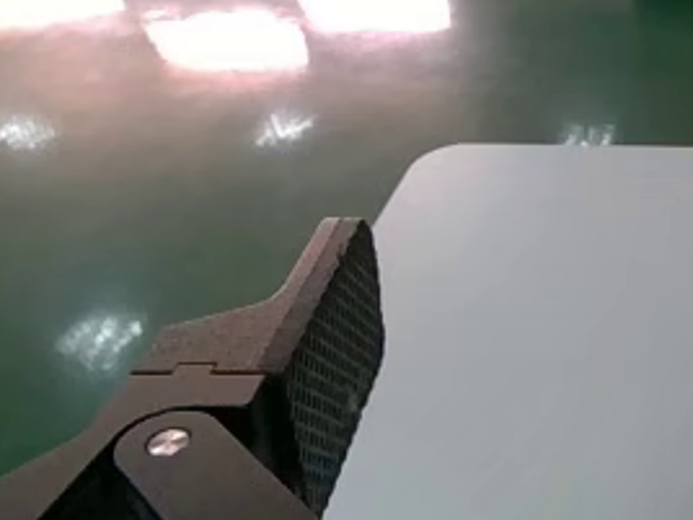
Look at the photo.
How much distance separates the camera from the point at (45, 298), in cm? 208.6cm
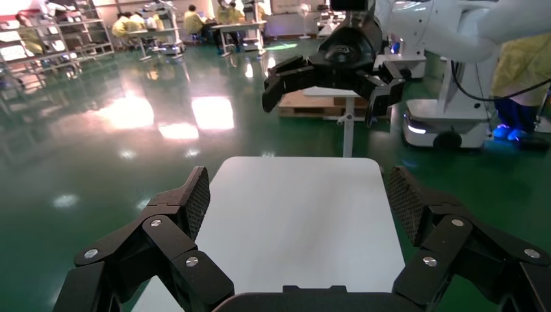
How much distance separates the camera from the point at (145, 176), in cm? 209.4cm
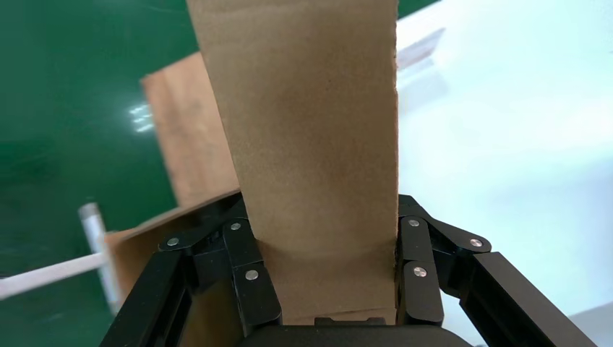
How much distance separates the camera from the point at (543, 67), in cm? 46.6cm
